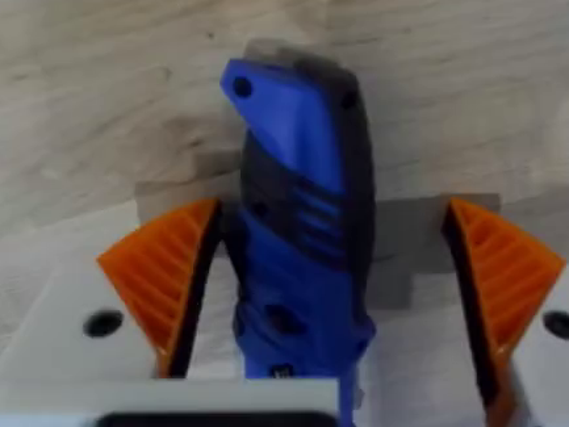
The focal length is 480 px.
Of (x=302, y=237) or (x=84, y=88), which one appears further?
(x=84, y=88)

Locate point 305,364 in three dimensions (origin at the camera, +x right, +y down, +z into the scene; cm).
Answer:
(0.8, 5.9, 19.0)

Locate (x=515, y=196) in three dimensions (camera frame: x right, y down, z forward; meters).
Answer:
(0.098, -0.007, 0.198)

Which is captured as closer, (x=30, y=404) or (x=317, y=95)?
(x=30, y=404)

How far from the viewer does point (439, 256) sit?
0.692 ft

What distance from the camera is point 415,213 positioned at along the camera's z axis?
20.4 centimetres

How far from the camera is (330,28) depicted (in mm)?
176

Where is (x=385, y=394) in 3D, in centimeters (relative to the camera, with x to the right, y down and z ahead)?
(5.2, 9.3, 24.6)

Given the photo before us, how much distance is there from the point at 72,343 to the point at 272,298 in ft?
0.25

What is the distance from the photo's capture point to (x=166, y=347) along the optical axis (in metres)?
0.14

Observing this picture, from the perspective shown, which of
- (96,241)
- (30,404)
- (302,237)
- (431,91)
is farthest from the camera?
(96,241)

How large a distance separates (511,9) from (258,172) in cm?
11.1

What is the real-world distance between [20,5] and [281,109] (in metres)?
0.10

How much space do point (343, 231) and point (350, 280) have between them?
0.101 ft

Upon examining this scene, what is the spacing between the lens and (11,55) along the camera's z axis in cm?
18.7

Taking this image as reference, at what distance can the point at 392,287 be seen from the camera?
21.9 cm

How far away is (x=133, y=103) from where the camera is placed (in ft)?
0.63

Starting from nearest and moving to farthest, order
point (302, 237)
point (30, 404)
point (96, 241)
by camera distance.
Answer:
point (30, 404)
point (302, 237)
point (96, 241)

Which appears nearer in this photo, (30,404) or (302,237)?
(30,404)

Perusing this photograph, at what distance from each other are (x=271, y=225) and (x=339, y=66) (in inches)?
2.61

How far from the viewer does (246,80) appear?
0.573ft

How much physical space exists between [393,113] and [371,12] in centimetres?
3.9

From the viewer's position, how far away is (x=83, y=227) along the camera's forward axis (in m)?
0.21
